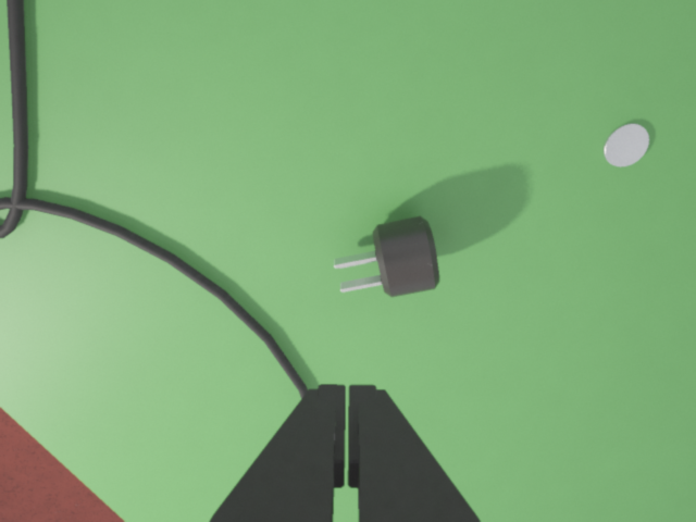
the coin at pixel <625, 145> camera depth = 207 mm
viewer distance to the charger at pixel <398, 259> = 201 mm
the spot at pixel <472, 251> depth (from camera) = 233 mm
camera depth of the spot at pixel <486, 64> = 192 mm
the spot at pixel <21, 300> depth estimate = 242 mm
